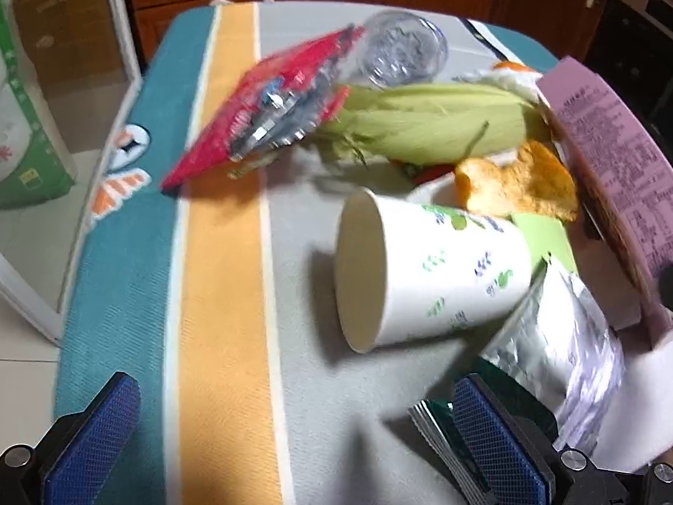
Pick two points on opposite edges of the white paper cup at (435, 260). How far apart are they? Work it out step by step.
True size ≈ 5.8 cm
Opposite edges: (424, 339), (444, 205)
Size in pixels = √((444 − 424)² + (339 − 205)²) = 135 px
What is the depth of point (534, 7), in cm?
79.1
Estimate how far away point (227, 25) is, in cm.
40.1
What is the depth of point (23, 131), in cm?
69.6
